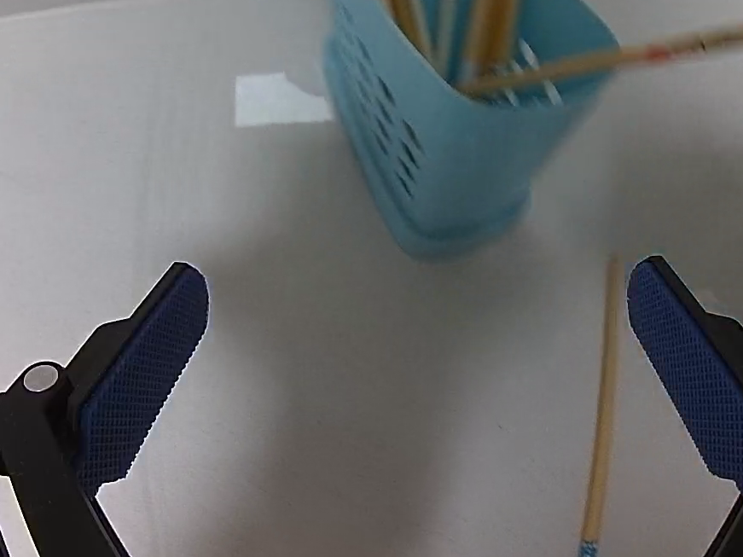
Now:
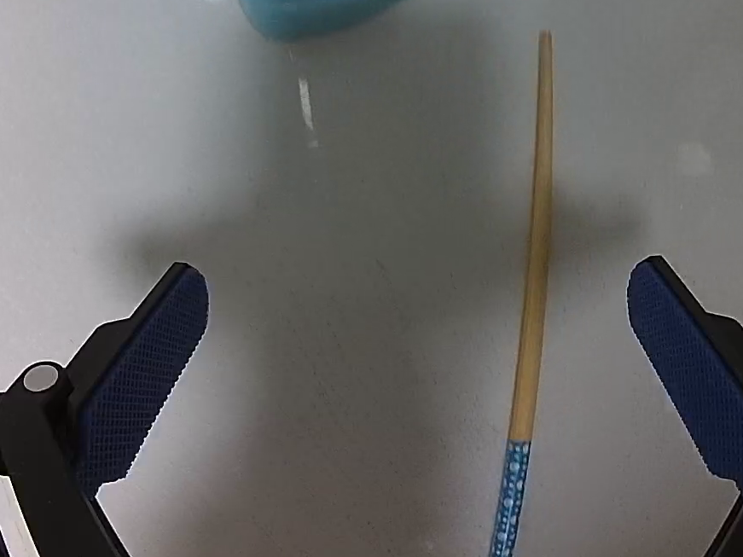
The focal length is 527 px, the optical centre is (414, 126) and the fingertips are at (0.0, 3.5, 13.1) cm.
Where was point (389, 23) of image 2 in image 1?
[502, 252]
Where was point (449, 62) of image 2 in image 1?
[545, 280]
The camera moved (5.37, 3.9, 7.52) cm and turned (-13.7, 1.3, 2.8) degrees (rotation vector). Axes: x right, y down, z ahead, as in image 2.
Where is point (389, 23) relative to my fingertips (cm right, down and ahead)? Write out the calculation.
Match in image 1: (502, 252)
Lens distortion: small
With the camera's turn undone = (502, 252) rotated by (13.7, -1.3, -2.8) degrees = (490, 120)
Parallax in x = 490 - 389 = 101 px
Pixels from centre = 490 - 414 = 76 px
Depth = (focal length × move right - pixels from centre × move ahead) / parallax = (527 × 5.37 - 76 × 7.52) / 101 = (2829.99 - 571.52) / 101 = 2258.47 / 101 = 22.4 cm
Right of the camera = (x - centre x) × depth / focal length = (389 - 414) × 22.4 / 527 = -1.1 cm
Down from the camera = (y - centre y) × depth / focal length = (23 - 126) × 22.4 / 527 = -4.4 cm
From the fingertips = (right, down, depth) - fingertips = (-1.1, -4.4, 22.4) - (0.0, 3.5, 13.1) = (-1.1, -7.9, 9.3) cm
Is that point where the fingertips would close? no
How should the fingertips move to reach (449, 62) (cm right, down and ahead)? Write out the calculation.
Match in image 1: (545, 280)
Lens distortion: too large to triangulate
Depth by eye ≈ 21.4 cm
Right of the camera = (x - centre x) × depth / focal length = (449 - 414) × 21.4 / 527 = 1.4 cm
Down from the camera = (y - centre y) × depth / focal length = (62 - 126) × 21.4 / 527 = -2.6 cm
From the fingertips = (right, down, depth) - fingertips = (1.4, -2.6, 21.4) - (0.0, 3.5, 13.1) = (1.4, -6.1, 8.3) cm
Is that point where the fingertips would close? no
